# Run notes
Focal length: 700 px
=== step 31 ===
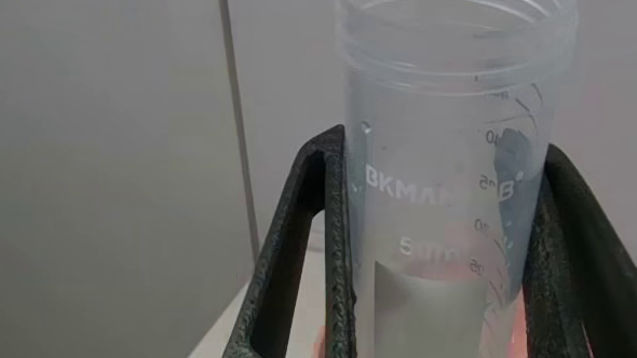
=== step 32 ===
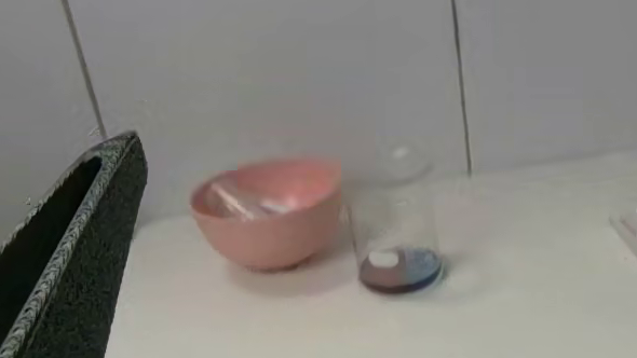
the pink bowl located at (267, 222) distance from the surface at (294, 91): 21.3 centimeters
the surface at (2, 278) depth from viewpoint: 9.0 centimeters
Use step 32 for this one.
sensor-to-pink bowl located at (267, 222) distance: 60.7 centimeters
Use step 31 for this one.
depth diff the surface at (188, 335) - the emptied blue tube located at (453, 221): 50.0 centimeters
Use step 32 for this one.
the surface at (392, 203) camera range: 65.7 centimeters
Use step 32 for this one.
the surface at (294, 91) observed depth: 77.2 centimeters
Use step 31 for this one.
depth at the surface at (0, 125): 54.9 centimeters
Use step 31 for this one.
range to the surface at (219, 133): 46.2 centimeters
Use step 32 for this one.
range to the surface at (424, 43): 74.3 centimeters
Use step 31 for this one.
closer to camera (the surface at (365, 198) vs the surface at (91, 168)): the surface at (365, 198)
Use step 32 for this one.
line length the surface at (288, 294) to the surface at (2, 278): 53.9 centimeters
